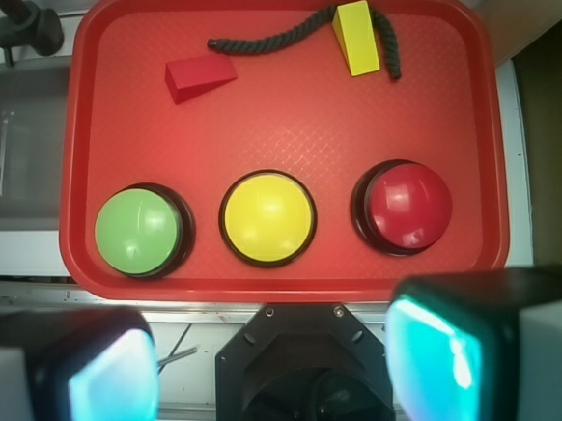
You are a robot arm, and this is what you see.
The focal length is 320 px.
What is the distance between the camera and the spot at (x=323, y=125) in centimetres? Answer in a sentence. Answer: I'd estimate 30.9 cm.
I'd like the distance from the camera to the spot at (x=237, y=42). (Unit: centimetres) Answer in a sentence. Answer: Its depth is about 30.6 cm.
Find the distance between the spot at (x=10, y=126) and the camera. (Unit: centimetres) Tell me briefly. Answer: Roughly 31.1 cm from the viewpoint.
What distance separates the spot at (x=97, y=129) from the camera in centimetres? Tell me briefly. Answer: About 29.9 cm from the camera.
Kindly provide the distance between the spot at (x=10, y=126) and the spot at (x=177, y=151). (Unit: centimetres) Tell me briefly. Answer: About 19.2 cm apart.
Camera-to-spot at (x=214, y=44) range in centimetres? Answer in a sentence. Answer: It's about 30.6 cm away.
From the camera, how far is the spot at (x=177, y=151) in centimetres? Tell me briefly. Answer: Roughly 30.0 cm from the viewpoint.
